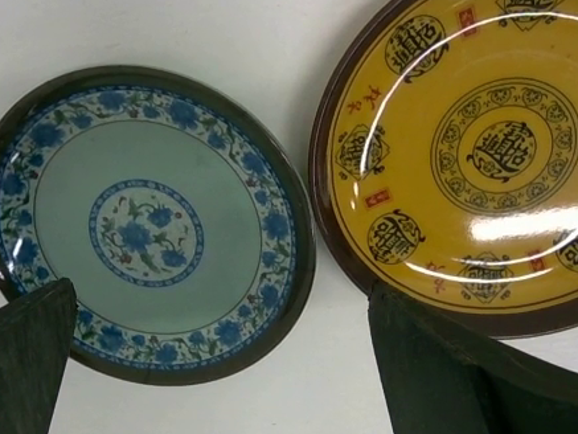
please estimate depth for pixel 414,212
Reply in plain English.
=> The estimated depth of pixel 414,212 from the camera is 220 mm.
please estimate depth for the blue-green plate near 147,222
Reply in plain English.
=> The estimated depth of the blue-green plate near 147,222 from the camera is 228 mm.
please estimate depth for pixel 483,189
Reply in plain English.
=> The estimated depth of pixel 483,189 from the camera is 216 mm.
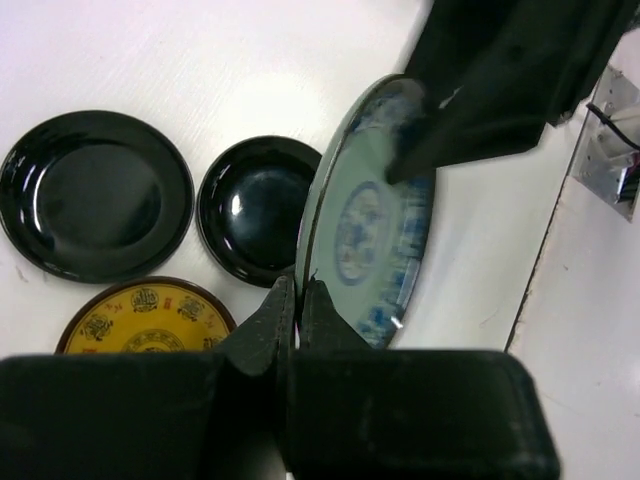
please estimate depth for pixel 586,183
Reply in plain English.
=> The estimated depth of pixel 586,183 from the camera is 544 mm.
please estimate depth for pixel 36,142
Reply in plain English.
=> The estimated depth of pixel 36,142 from the camera is 328 mm.
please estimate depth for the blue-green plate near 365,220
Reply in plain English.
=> The estimated depth of the blue-green plate near 365,220 from the camera is 208 mm.
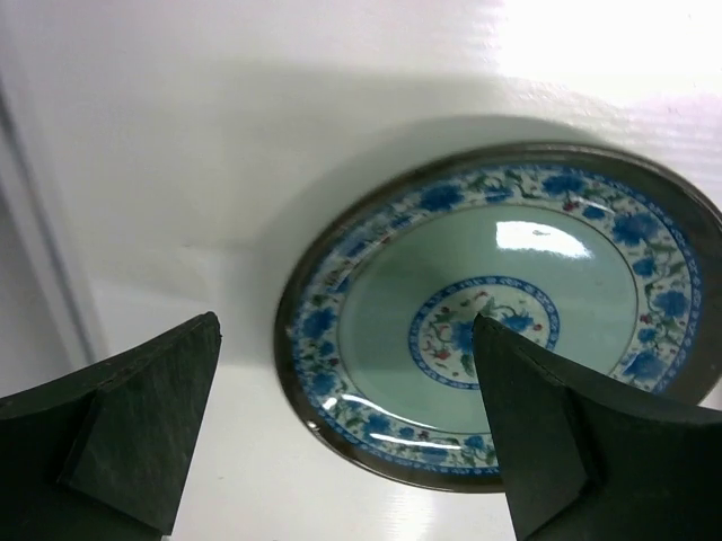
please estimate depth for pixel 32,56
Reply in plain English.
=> The estimated depth of pixel 32,56 from the camera is 123 mm.
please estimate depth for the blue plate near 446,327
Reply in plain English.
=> The estimated depth of the blue plate near 446,327 from the camera is 161 mm.
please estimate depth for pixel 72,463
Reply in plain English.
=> The estimated depth of pixel 72,463 from the camera is 75 mm.
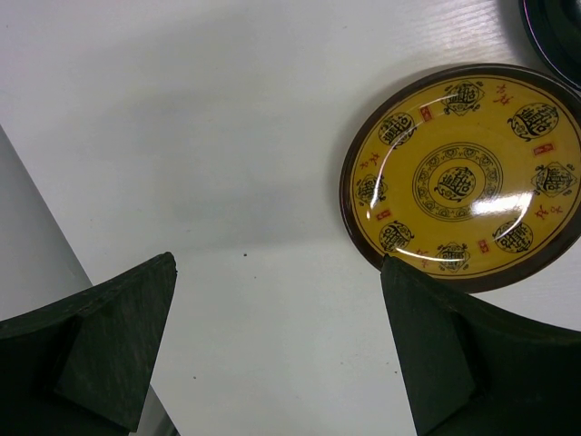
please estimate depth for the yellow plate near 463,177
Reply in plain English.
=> The estimated depth of the yellow plate near 463,177 from the camera is 228 mm.
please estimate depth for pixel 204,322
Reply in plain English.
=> The estimated depth of pixel 204,322 from the camera is 341 mm.
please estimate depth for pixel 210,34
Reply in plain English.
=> The estimated depth of pixel 210,34 from the camera is 224 mm.
